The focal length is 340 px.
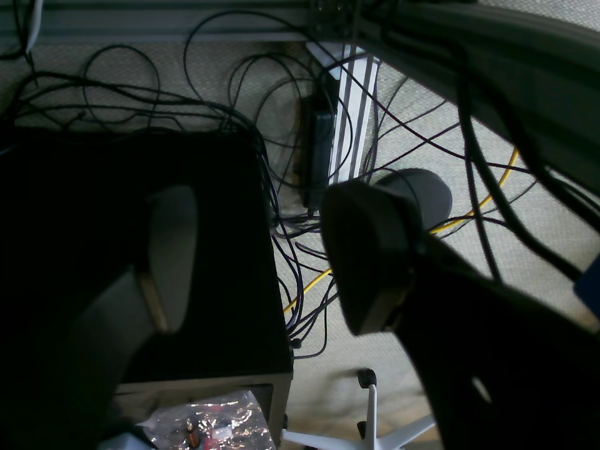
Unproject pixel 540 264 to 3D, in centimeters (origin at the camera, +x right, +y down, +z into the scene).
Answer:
(73.0, 11.9, 108.1)

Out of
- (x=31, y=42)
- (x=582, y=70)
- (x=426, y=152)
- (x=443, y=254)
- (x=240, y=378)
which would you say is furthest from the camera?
(x=426, y=152)

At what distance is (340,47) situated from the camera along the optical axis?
1.780 feet

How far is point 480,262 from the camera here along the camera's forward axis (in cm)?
101.9

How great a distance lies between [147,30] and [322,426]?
5.112ft

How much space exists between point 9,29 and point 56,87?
111 millimetres

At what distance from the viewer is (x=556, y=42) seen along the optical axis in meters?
0.192

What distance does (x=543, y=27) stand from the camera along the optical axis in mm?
208

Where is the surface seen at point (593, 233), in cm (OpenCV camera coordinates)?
(83.0, 2.4, 101.6)

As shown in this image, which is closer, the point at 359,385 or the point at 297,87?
the point at 297,87

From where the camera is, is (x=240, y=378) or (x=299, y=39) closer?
(x=240, y=378)

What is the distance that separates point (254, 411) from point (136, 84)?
54.1 cm

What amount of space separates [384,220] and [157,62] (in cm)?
59.4

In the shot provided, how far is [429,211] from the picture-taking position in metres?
0.803

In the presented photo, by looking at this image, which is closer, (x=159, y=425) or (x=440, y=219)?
(x=159, y=425)

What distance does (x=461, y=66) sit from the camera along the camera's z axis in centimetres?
24.1

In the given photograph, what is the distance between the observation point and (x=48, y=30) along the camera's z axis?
45.5cm

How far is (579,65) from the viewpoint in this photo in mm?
178

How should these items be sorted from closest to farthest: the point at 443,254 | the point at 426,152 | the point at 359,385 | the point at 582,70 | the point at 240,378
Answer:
the point at 443,254 → the point at 582,70 → the point at 240,378 → the point at 426,152 → the point at 359,385

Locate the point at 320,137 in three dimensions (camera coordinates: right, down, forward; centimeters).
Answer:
(3.6, -15.5, 60.7)

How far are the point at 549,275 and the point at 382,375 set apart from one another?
649 millimetres

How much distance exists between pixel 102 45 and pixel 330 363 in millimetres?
1138

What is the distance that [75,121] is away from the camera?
57.3 cm
